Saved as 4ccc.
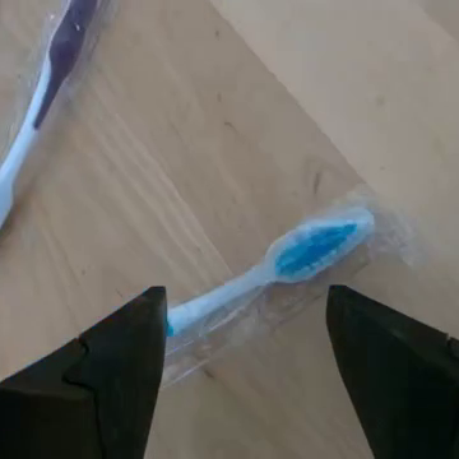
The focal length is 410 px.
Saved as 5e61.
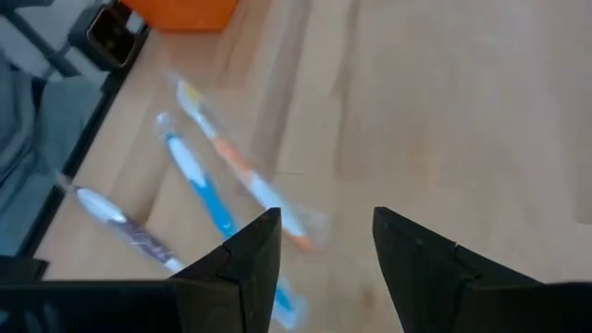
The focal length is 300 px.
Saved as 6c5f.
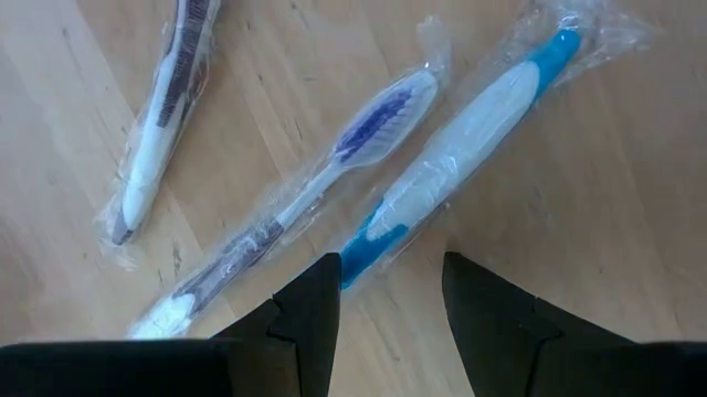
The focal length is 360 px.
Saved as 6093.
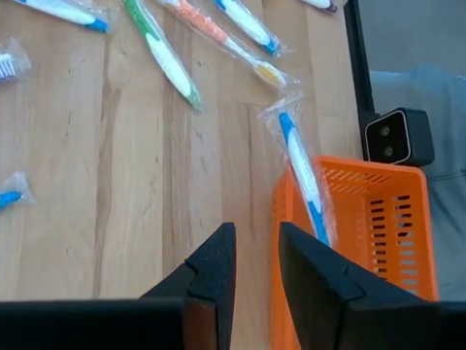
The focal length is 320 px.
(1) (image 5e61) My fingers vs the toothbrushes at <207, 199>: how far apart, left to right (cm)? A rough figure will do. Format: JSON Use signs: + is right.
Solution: {"right_cm": -8}
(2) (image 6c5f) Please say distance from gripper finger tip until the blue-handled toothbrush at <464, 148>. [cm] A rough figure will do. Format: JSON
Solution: {"answer_cm": 4}
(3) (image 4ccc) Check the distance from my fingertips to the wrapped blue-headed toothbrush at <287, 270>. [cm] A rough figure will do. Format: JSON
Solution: {"answer_cm": 2}
